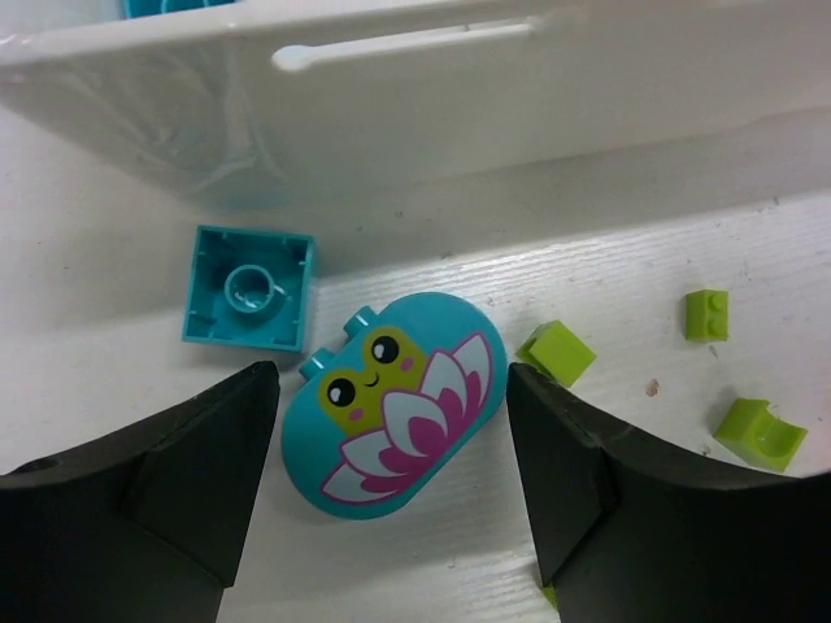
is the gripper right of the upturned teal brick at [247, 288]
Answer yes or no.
Yes.
